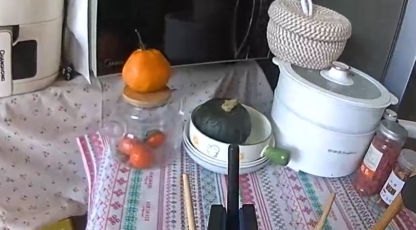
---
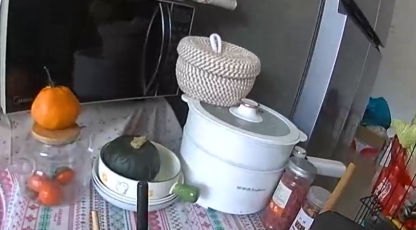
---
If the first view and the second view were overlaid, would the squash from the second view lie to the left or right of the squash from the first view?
Left
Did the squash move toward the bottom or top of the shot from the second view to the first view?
Top
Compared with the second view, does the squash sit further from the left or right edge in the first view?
Left
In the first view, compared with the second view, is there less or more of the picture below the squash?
More
